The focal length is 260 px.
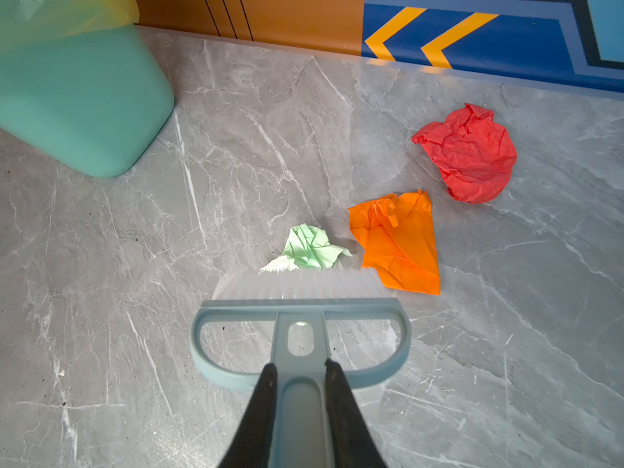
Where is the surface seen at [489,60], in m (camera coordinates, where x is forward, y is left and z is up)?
(0.365, -0.243, 0.224)

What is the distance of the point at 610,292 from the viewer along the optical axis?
257 millimetres

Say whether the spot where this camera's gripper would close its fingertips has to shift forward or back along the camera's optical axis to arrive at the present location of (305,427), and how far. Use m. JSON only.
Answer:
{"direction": "back", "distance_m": 0.029}

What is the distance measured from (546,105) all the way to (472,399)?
33.1 cm

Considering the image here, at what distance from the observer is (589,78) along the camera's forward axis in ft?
1.125

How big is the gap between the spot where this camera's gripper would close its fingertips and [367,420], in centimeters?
19.5

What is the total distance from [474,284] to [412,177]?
0.423 ft

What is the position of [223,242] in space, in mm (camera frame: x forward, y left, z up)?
(321, 110, -9)

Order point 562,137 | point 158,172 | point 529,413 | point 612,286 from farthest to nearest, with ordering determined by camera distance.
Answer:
point 158,172
point 562,137
point 612,286
point 529,413

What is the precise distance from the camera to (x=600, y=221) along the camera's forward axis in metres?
0.278

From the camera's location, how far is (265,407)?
0.066 meters

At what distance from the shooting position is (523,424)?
0.233 metres

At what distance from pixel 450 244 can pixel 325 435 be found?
0.885 feet

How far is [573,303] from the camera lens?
0.258 metres

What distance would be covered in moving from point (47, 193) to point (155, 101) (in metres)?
0.216

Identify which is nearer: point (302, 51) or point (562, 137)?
point (562, 137)

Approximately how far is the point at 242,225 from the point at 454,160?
256mm

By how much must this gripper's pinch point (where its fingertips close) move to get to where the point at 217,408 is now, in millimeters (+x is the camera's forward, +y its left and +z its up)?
(168, 89, -115)

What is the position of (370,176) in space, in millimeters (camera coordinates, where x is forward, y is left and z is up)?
(327, -71, 67)

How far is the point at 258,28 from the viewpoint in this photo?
0.446 meters

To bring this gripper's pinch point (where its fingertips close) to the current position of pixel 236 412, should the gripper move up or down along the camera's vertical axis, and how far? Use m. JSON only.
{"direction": "down", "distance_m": 0.116}

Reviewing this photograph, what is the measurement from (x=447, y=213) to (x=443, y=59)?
0.234 metres

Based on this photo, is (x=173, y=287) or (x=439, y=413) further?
(x=173, y=287)

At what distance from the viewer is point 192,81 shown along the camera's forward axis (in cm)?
42.4

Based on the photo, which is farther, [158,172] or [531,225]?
[158,172]

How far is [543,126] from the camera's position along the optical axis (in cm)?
32.1

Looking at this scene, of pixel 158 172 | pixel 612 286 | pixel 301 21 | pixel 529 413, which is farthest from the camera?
pixel 301 21
